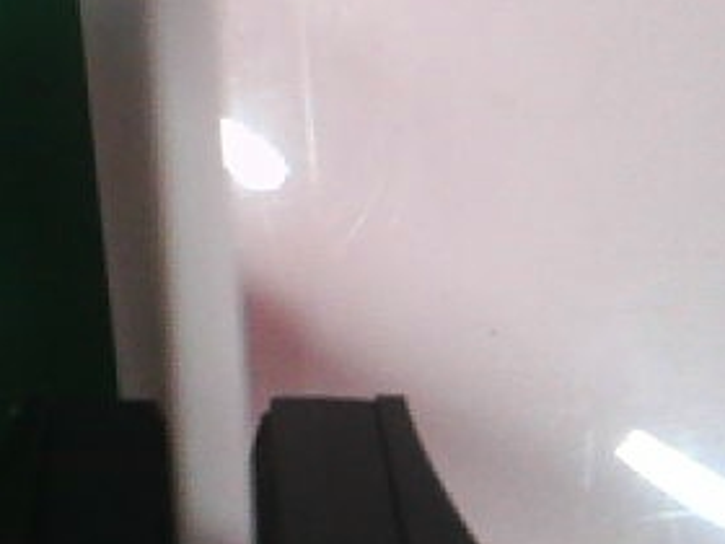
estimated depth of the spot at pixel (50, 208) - 22.3 centimeters
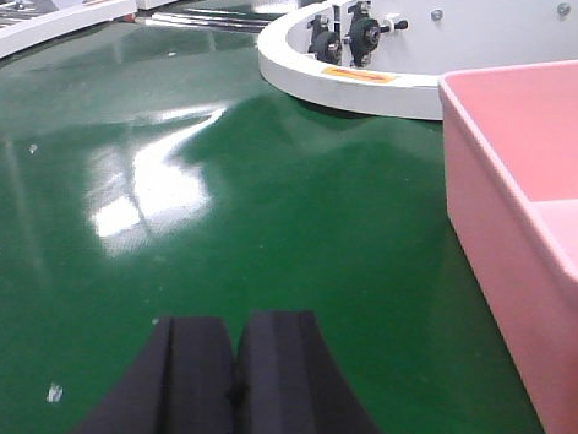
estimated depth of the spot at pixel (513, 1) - 106.1 centimeters
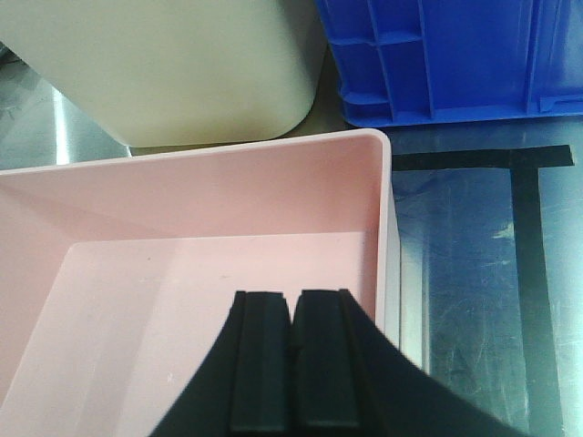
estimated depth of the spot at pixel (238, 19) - 29.7 centimeters
